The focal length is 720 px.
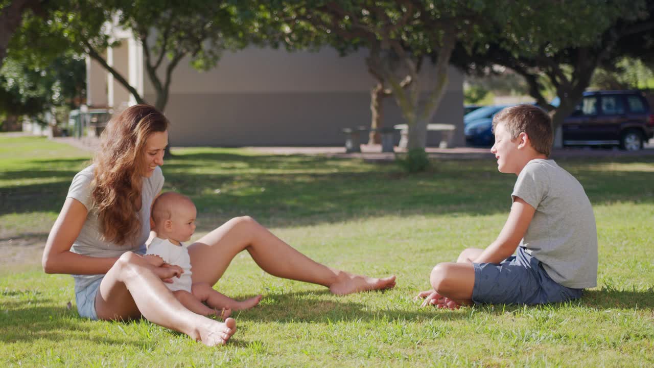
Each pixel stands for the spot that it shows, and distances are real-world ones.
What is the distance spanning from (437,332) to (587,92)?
2238 centimetres

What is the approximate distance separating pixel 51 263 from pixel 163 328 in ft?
2.30

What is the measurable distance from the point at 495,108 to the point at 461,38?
11.6 metres

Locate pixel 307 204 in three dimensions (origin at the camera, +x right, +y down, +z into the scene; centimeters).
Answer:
(-33, 34, 1210)

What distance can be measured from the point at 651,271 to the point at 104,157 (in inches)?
150

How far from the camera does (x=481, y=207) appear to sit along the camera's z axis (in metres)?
10.8

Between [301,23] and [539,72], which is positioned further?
[539,72]

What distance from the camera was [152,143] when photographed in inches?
150

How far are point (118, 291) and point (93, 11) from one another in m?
15.9

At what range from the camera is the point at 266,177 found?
16469 mm

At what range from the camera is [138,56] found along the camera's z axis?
29.8 meters

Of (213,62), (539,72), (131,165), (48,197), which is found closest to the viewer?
(131,165)

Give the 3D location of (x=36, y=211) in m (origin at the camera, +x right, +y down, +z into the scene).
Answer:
(-4.76, 0.45, 11.75)

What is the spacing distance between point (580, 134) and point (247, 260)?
1922cm

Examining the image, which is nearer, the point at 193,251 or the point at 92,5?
the point at 193,251

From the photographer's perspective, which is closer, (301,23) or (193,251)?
(193,251)

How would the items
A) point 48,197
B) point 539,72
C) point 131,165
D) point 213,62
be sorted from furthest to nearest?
point 539,72
point 213,62
point 48,197
point 131,165

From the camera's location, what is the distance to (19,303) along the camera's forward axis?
520 cm

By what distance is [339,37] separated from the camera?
58.1ft

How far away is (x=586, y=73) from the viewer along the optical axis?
20.8m

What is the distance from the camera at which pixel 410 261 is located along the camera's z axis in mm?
6273

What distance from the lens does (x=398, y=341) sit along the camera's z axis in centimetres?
344

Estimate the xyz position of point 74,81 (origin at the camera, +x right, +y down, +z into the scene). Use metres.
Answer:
(-14.64, -5.93, 41.59)
